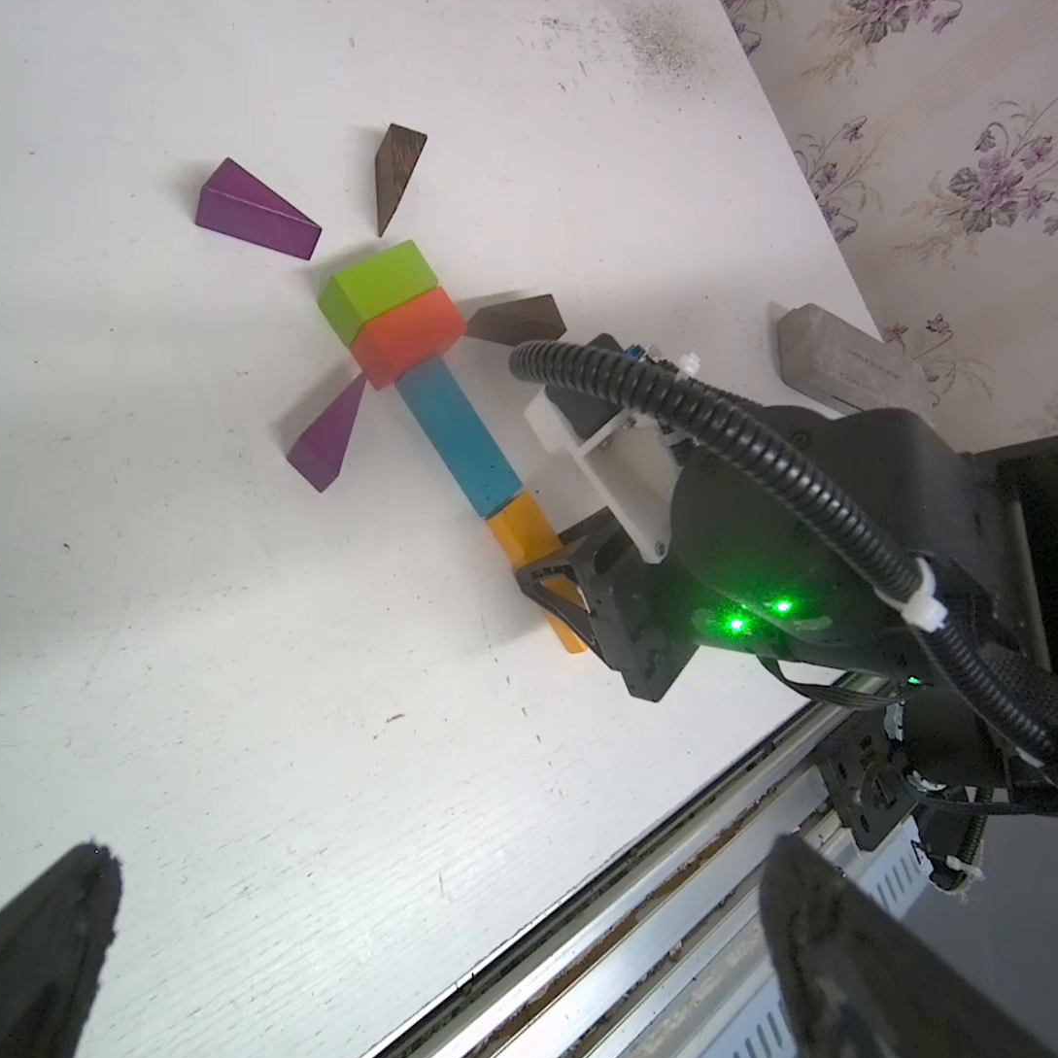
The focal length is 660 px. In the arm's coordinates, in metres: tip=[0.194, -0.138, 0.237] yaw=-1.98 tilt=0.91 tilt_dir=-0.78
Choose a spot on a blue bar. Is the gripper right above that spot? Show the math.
Blue bar: at (428, 388)
Spot straight below the gripper: (225, 799)
Error right in the picture ≈ 0.089 m
Error up in the picture ≈ 0.204 m
Picture right, in the arm's axes = (cos(yaw), sin(yaw)) = (cos(-1.98), sin(-1.98)) = (-0.398, -0.917)
Picture up, in the arm's axes = (-sin(yaw), cos(yaw)) = (0.917, -0.398)
Move = error right × picture right + error up × picture up = 0.089 × (-0.398, -0.917) + 0.204 × (0.917, -0.398) = (0.152, -0.163) m
New position = tip + move = (0.194, -0.138) + (0.152, -0.163) = (0.346, -0.301) m
Distance to move = √(0.152² + (-0.163)²) = 0.223 m
Lined up (within 0.02 m)? 0.223 ≥ 0.02, so no
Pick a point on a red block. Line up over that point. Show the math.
Red block: at (416, 331)
Spot straight below the gripper: (225, 799)
Error right in the picture ≈ 0.075 m
Error up in the picture ≈ 0.227 m
Picture right, in the arm's axes = (cos(yaw), sin(yaw)) = (cos(-1.98), sin(-1.98)) = (-0.398, -0.917)
Picture up, in the arm's axes = (-sin(yaw), cos(yaw)) = (0.917, -0.398)
Move = error right × picture right + error up × picture up = 0.075 × (-0.398, -0.917) + 0.227 × (0.917, -0.398) = (0.178, -0.159) m
New position = tip + move = (0.194, -0.138) + (0.178, -0.159) = (0.372, -0.297) m
Distance to move = √(0.178² + (-0.159)²) = 0.239 m
Lined up before moving (within 0.02 m)? 0.239 ≥ 0.02, so no
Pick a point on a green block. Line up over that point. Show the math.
Green block: at (390, 279)
Spot straight below the gripper: (225, 799)
Error right in the picture ≈ 0.058 m
Error up in the picture ≈ 0.254 m
Picture right, in the arm's axes = (cos(yaw), sin(yaw)) = (cos(-1.98), sin(-1.98)) = (-0.398, -0.917)
Picture up, in the arm's axes = (-sin(yaw), cos(yaw)) = (0.917, -0.398)
Move = error right × picture right + error up × picture up = 0.058 × (-0.398, -0.917) + 0.254 × (0.917, -0.398) = (0.210, -0.154) m
New position = tip + move = (0.194, -0.138) + (0.210, -0.154) = (0.404, -0.292) m
Distance to move = √(0.210² + (-0.154)²) = 0.260 m
Lined up before moving (within 0.02 m)? 0.260 ≥ 0.02, so no
